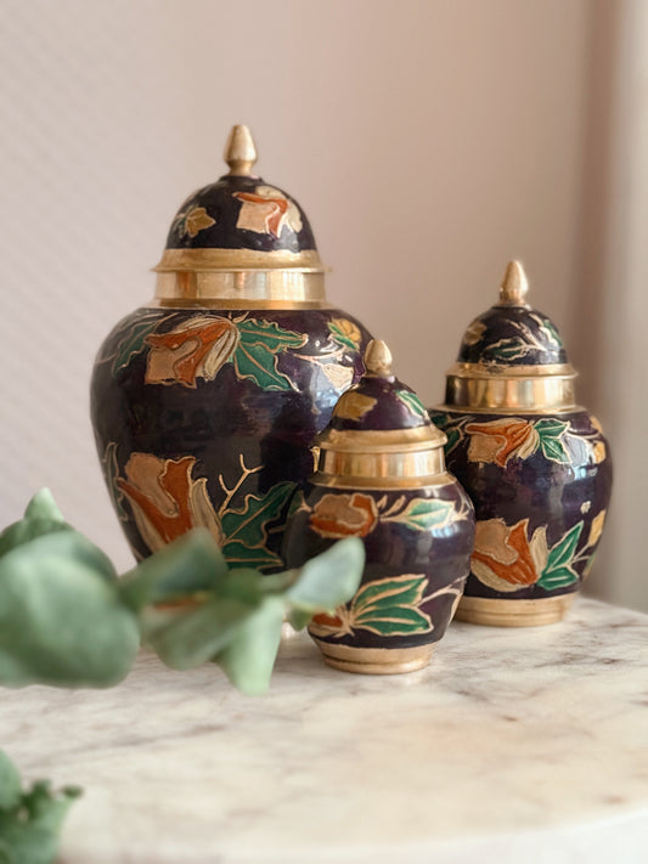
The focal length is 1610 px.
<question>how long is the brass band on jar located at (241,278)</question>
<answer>2.7 in</answer>
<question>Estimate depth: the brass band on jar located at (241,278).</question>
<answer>25.7 in</answer>
